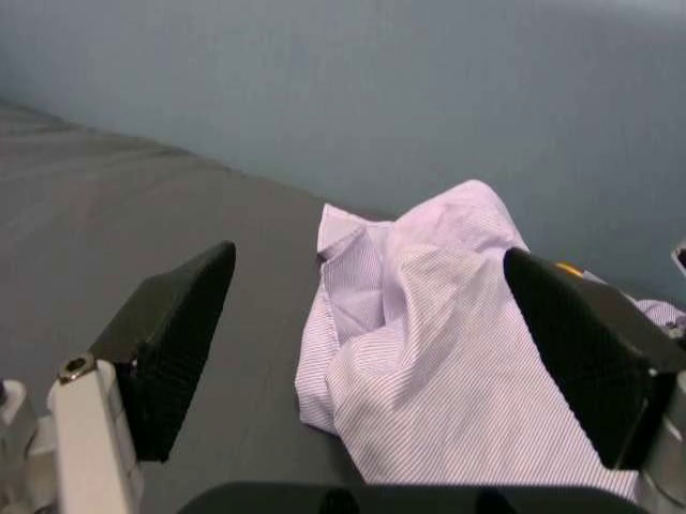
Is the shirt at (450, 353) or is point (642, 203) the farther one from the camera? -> point (642, 203)
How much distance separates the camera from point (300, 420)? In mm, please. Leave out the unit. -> 296
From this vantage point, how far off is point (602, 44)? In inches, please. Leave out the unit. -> 22.1
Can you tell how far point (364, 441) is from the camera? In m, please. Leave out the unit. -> 0.243
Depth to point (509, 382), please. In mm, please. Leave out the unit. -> 283
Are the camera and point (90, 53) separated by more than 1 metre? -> no
